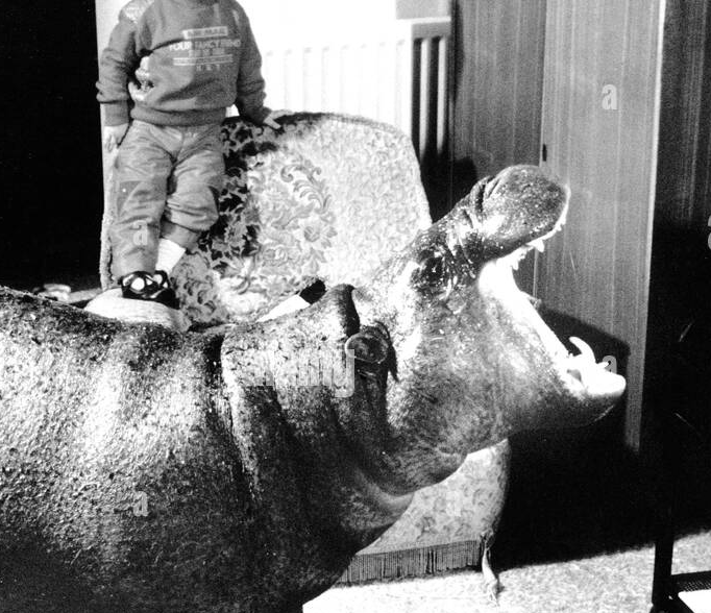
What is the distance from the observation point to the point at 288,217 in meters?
2.92

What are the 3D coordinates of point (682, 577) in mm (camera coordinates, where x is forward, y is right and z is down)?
(2700, 625, 517)

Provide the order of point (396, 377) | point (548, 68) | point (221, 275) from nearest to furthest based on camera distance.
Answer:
point (396, 377) → point (221, 275) → point (548, 68)

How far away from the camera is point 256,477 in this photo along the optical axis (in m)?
1.68

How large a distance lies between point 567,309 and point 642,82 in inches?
23.9

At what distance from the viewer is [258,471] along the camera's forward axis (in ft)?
5.51

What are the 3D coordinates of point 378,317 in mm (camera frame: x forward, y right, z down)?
(1635, 27, 13)

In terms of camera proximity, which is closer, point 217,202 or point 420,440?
point 420,440

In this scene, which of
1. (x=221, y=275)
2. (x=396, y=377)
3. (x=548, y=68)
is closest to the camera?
(x=396, y=377)

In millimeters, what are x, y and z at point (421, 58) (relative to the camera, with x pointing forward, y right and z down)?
(3953, 180, -675)

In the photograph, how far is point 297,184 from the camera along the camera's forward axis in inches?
116

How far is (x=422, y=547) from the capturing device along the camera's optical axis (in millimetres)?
2793

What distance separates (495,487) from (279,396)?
1158mm

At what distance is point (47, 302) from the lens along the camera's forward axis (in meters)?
1.79

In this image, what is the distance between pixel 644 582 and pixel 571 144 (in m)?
1.03

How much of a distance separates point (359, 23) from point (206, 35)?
42.0 inches

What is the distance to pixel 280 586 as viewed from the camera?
1.72m

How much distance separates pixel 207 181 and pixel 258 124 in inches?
7.2

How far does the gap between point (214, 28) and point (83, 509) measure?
1.47 metres

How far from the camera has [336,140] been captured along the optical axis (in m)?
2.98

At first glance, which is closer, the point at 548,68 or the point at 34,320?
the point at 34,320

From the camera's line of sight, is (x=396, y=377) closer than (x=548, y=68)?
Yes

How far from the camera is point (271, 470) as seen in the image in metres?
1.68
